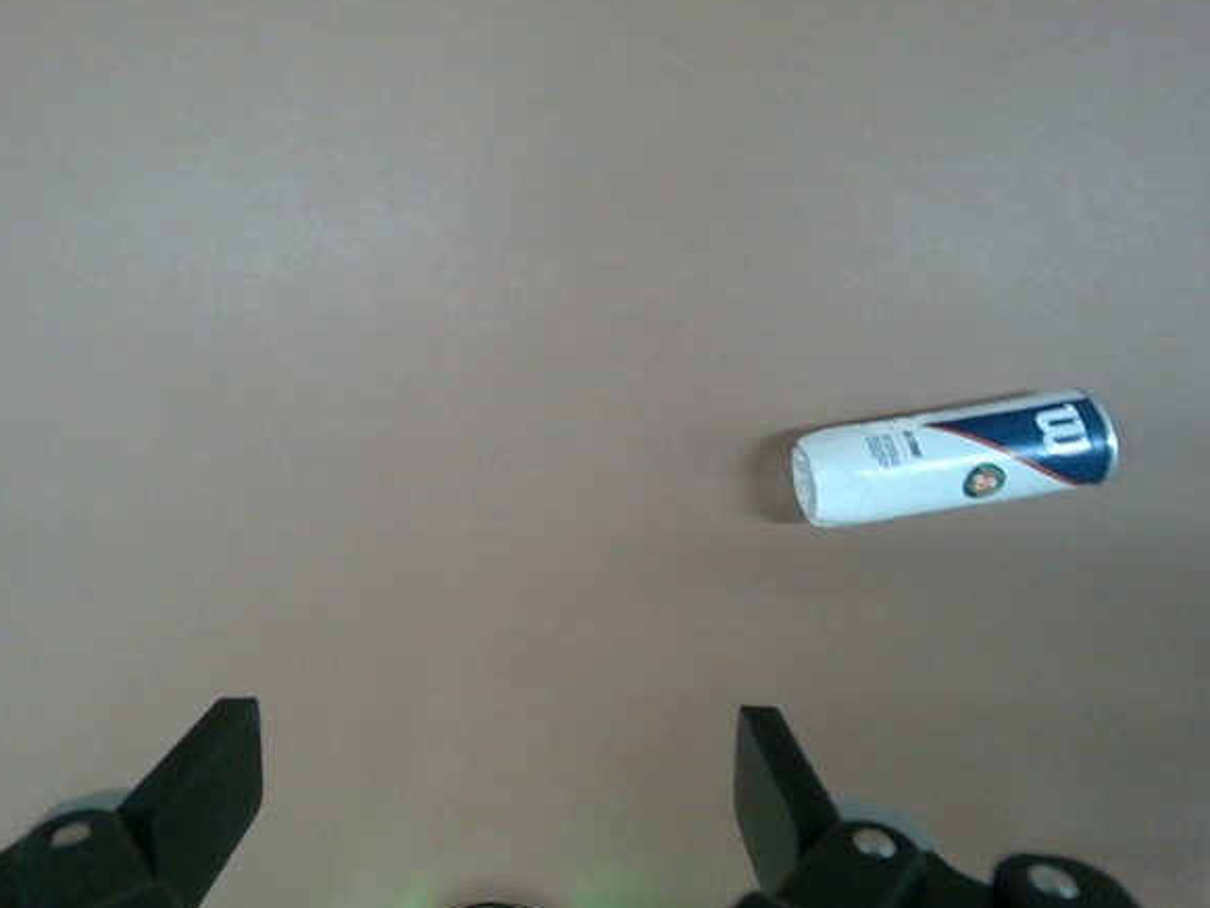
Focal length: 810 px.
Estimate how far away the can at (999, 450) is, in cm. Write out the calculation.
Physical span: about 22.4 cm
Endpoints: (793, 484), (1114, 432)
Span in the image = sqrt((1114 - 793)^2 + (484 - 432)^2) = 325 px
Depth = focal length * physical span / span in the image = 810 * 22.4 / 325 = 55.8 cm
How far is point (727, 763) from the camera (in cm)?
68.9
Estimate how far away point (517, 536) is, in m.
0.659
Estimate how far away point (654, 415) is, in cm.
64.1
